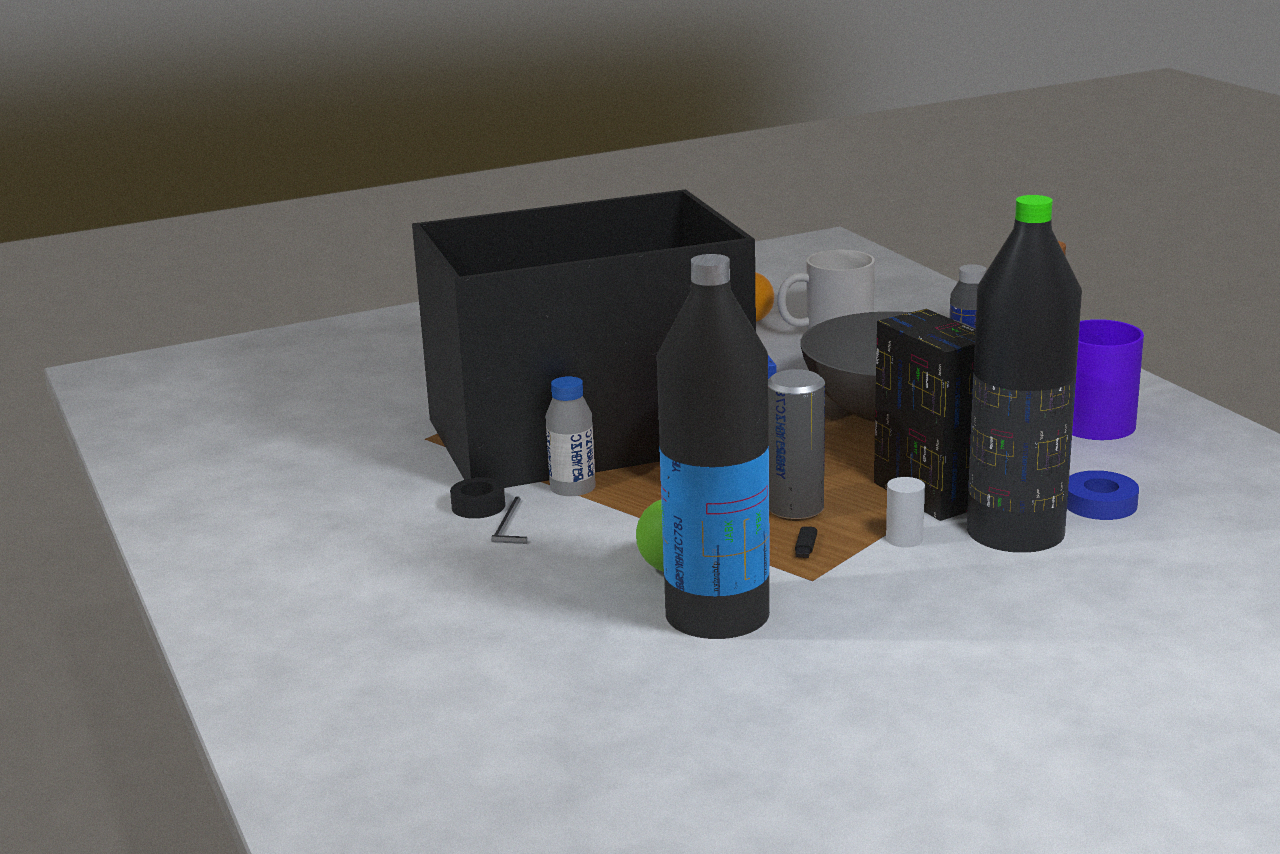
Operator: quick q: the hex key at [503, 524] under 3 meters from the cam?
Robot: Yes
Operator: camera to the mug at [1107, 379] distance pls
A rough figure will do. Tell me briefly.
Robot: That's 1.7 meters.
Operator: distance from camera to the spot at pixel [946, 620]? A rough figure will do. Tell me briefly.
Robot: Estimated at 1.4 meters.
Operator: How far is the spot at pixel [964, 389] from me, looking through this camera? A rough figure will do. Tell me briefly.
Robot: The spot at pixel [964, 389] sits about 1.6 meters away.
Operator: Estimate, in the real 3D scene, the distance from the spot at pixel [1142, 544] to the hex key at [503, 524]. A rough figure will do. Tell me briefly.
Robot: I get 0.6 meters.
Operator: I need the actual distance from the spot at pixel [914, 349] to the mug at [1107, 379], not the on-screen one. A rough figure will do. Tell me briefly.
Robot: 0.3 meters
